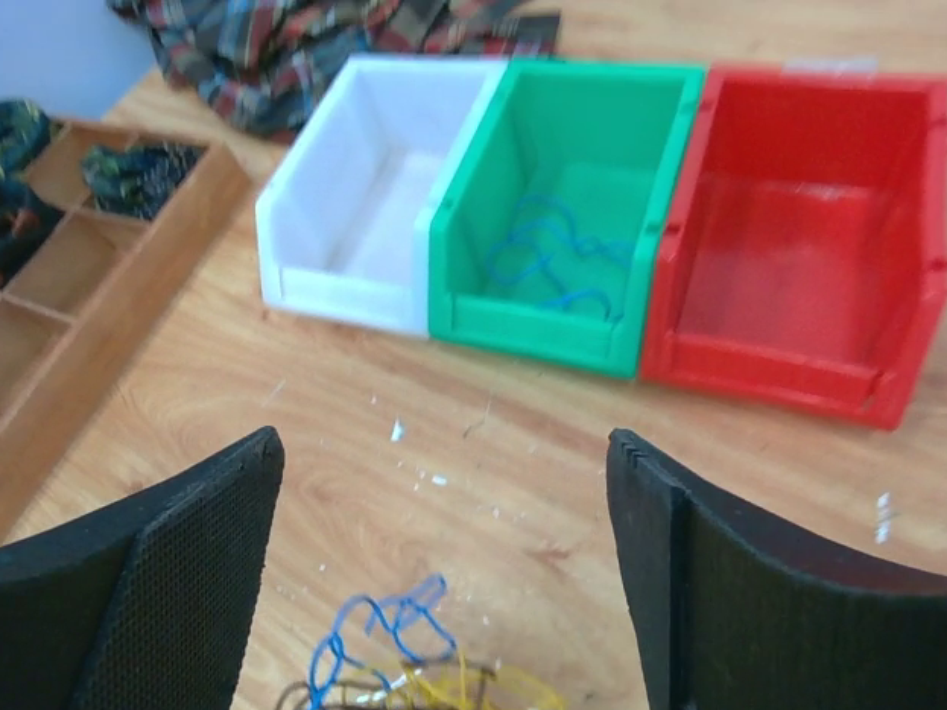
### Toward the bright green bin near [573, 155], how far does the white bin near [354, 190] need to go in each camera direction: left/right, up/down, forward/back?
6.1 inches to the right / 0.7 inches up / 1.1 inches back

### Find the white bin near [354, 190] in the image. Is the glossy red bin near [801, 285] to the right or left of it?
right

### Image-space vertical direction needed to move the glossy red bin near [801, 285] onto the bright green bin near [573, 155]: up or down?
up

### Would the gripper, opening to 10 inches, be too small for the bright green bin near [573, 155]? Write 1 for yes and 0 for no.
0

